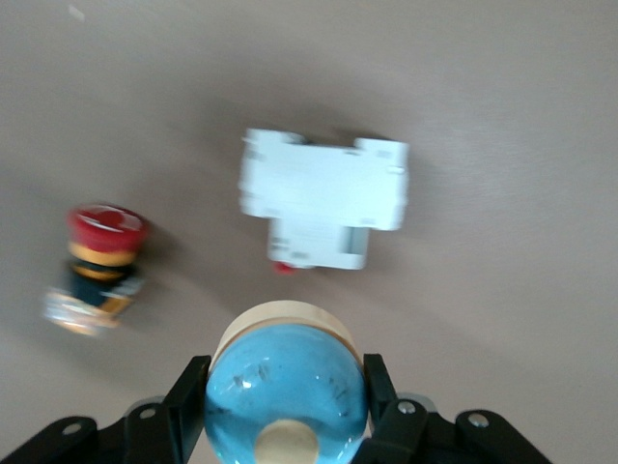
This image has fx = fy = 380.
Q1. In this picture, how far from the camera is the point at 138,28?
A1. It's about 0.204 meters away.

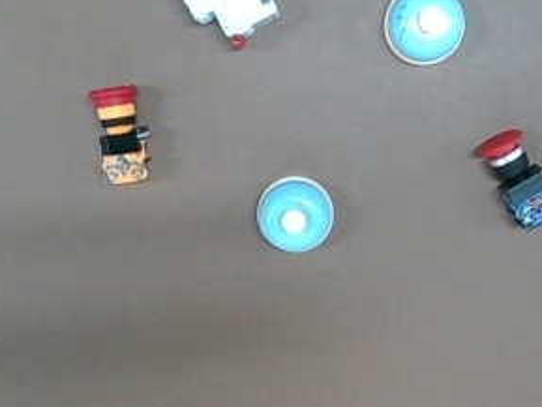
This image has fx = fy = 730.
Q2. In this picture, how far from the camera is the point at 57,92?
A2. It's about 0.617 meters away.

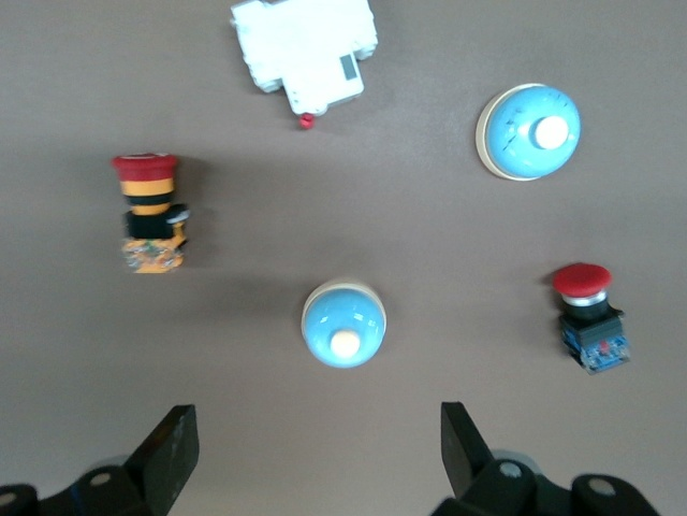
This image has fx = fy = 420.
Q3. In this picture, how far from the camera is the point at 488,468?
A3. It's about 0.107 meters away.

